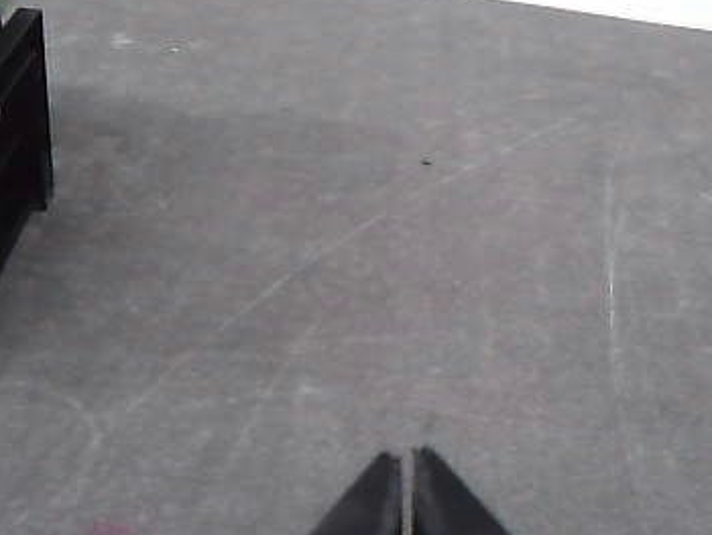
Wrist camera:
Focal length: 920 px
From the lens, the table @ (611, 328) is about 14.1 inches away.
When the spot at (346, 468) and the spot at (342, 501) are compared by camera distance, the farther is the spot at (346, 468).
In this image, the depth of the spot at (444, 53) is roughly 22.9 inches.
